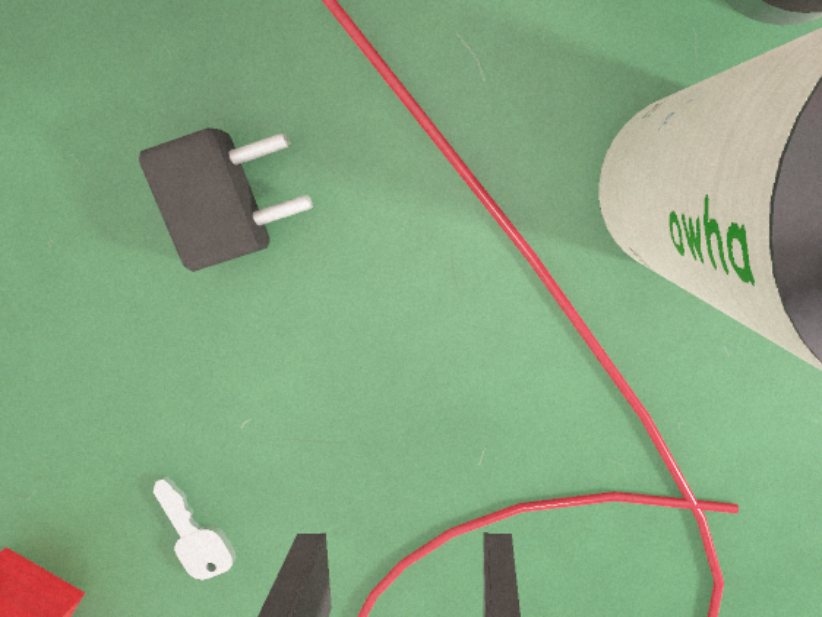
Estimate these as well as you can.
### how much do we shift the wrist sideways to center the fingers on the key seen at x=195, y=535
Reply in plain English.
9.1 centimetres left or so.

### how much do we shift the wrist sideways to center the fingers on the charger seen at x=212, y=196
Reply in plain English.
6.7 centimetres left or so.

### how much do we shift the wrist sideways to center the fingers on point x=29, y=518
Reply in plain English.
15.5 centimetres left or so.

